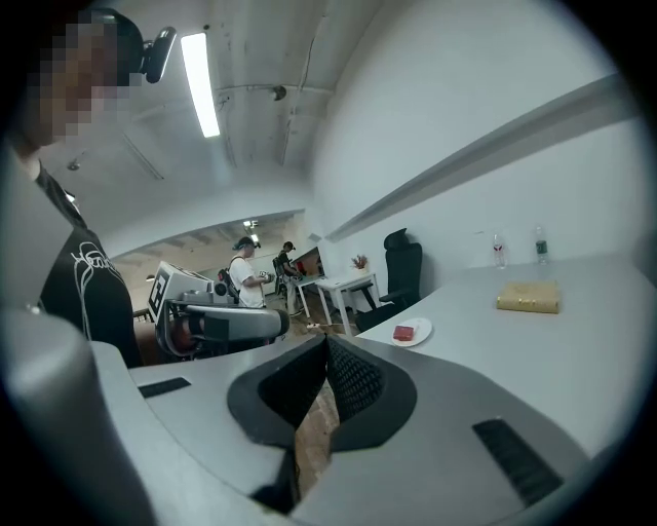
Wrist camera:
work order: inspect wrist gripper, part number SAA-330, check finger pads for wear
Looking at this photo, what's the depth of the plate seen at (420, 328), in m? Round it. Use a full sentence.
Judging by eye, the plate seen at (420, 328) is 0.5 m from the camera.
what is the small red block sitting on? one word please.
plate
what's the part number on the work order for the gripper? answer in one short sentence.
the part number is SAA-330.
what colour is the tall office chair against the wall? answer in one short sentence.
the office chair is black.
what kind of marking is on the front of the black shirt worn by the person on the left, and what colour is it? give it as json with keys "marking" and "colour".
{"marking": "script-like lettering", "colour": "white"}
